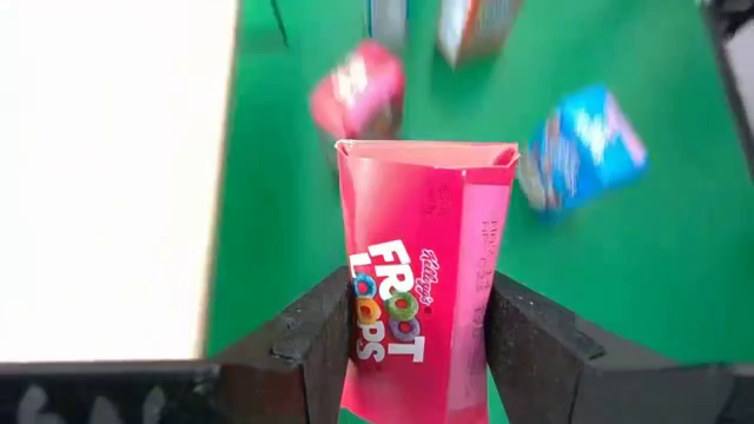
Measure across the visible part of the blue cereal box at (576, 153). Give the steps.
Real size ≈ 7.6 cm
Opposite edges: (555, 111), (597, 195)
Size in pixels = sqrt((597 - 555)^2 + (195 - 111)^2) = 94 px
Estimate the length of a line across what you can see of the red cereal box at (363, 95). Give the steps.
Real size ≈ 8.1 cm
Opposite edges: (313, 119), (404, 77)
Size in pixels = sqrt((404 - 313)^2 + (119 - 77)^2) = 100 px
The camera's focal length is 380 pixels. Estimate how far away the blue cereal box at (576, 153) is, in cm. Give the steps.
Depth = focal length * real size / size in pixels = 380 * 7.6 / 94 = 30.7 cm
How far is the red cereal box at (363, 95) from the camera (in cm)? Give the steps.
Depth = focal length * real size / size in pixels = 380 * 8.1 / 100 = 30.8 cm
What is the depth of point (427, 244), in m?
0.083
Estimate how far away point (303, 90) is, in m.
0.445
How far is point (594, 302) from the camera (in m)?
0.378
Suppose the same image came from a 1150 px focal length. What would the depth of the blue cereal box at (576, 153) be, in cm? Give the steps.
Depth = focal length * real size / size in pixels = 1150 * 7.6 / 94 = 93.0 cm
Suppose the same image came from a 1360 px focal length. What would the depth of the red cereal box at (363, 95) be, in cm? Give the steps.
Depth = focal length * real size / size in pixels = 1360 * 8.1 / 100 = 110.2 cm
